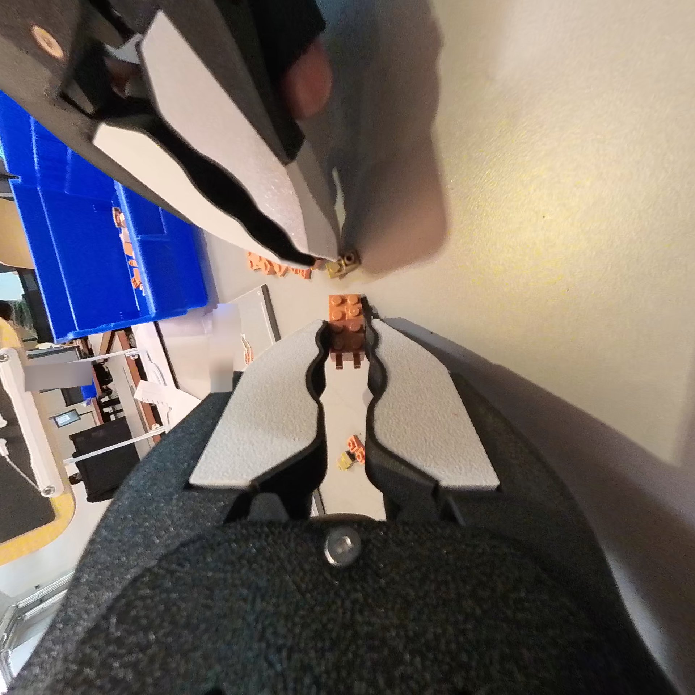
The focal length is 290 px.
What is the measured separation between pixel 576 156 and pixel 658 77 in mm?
19

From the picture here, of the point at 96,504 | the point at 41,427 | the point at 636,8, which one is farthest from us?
the point at 96,504

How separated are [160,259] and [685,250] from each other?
0.952 ft

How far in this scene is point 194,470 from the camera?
0.064m

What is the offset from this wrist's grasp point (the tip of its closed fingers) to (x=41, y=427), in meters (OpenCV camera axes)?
(-0.426, 0.122, 0.264)

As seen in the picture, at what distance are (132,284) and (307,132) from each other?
1.421 feet

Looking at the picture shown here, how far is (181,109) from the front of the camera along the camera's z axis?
8.6cm

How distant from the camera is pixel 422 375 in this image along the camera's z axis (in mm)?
93

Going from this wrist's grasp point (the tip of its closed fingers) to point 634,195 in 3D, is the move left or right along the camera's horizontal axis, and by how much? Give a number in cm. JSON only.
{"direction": "right", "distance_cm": 7.6}

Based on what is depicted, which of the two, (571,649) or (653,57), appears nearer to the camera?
(571,649)

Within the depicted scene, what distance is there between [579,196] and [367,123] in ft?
0.288

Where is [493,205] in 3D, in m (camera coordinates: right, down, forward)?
(0.050, -0.048, 0.099)

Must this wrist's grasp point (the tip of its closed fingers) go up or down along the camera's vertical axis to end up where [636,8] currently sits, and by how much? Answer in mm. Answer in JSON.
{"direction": "up", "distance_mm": 70}

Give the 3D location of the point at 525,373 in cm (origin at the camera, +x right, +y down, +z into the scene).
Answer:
(6.3, 0.9, 10.4)

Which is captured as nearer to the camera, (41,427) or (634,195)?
(634,195)

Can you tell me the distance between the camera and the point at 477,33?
9.1 cm

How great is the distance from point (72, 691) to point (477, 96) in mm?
157

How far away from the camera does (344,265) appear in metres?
0.145

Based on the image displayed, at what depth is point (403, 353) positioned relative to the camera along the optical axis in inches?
4.06

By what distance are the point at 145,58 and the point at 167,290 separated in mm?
190

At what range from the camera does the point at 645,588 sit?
9.4 centimetres

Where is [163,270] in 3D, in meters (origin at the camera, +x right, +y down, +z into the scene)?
(-0.150, -0.062, 0.237)

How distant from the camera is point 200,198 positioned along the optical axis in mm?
117

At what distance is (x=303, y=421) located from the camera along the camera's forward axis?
0.252 feet

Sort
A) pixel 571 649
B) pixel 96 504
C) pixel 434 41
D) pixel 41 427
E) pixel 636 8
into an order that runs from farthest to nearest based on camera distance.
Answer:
pixel 96 504, pixel 41 427, pixel 434 41, pixel 636 8, pixel 571 649

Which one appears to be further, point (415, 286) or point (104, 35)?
point (415, 286)

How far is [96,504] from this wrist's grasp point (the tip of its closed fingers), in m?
6.938
